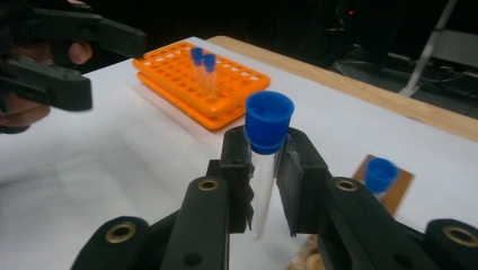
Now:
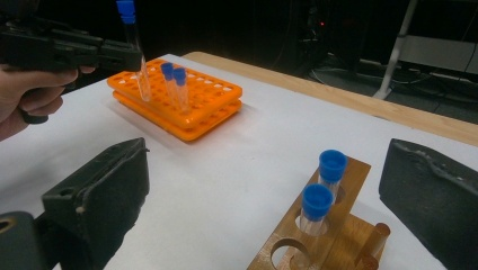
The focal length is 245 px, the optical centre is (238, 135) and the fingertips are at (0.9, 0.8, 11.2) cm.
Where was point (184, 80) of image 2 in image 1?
[214, 66]
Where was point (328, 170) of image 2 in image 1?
[376, 180]
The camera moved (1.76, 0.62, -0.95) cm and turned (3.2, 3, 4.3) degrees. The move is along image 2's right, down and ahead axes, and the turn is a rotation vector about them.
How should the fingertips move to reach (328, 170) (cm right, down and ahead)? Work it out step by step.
Match in image 1: (376, 180)
Lens distortion: small
Without the rotation = (376, 180) rotated by (-3.2, -3, -4.3) degrees = (364, 183)
Shift in x = 364 - 328 = 36 px
Pixels from centre = 364 - 238 = 126 px
Depth = (focal length · move right - pixels from centre · move ahead) / shift = (245 · 1.76 - 126 · (-0.95)) / 36 = (431.2 - (-119.7)) / 36 = 550.9 / 36 = 15.3 cm
Right of the camera = (x - centre x) · depth / focal length = (328 - 238) · 15.3 / 245 = 5.6 cm
Down from the camera = (y - centre y) · depth / focal length = (170 - 135) · 15.3 / 245 = 2.2 cm
From the fingertips = (right, down, depth) - fingertips = (5.6, 2.2, 15.3) - (0.9, 0.8, 11.2) = (4.7, 1.4, 4.1) cm
Would closing now pinch that exact spot? no
